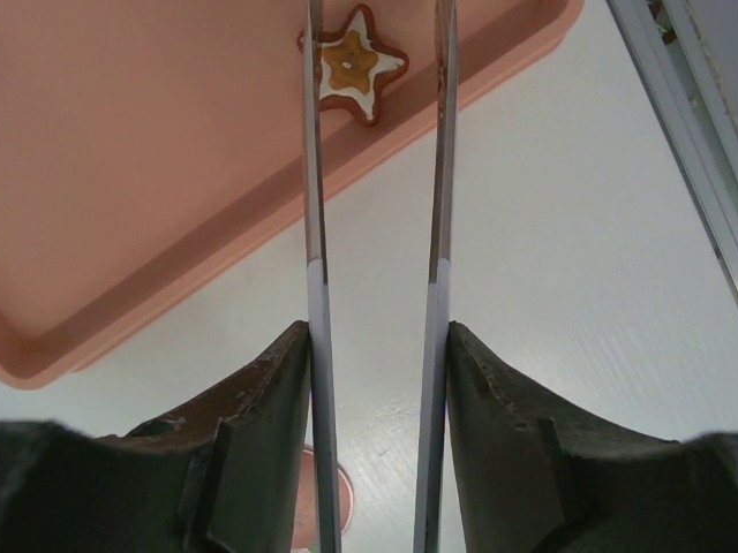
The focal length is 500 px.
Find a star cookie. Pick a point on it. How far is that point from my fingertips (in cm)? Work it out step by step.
Where the fingertips would meet: pixel (380, 333), depth ≈ 14.9 cm
Star cookie: pixel (362, 63), depth ≈ 21.8 cm
Forward = object depth − fingertip depth = 21.8 − 14.9 = 6.9 cm
Right of the fingertips ≈ -0.9 cm
Down from the fingertips ≈ -11.1 cm
Distance = √(forward² + right² + down²) = √(6.9² + (-0.9)² + (-11.1)²) = 13.1 cm
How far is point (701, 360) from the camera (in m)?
0.290
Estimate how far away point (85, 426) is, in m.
0.307
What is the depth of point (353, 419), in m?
0.303
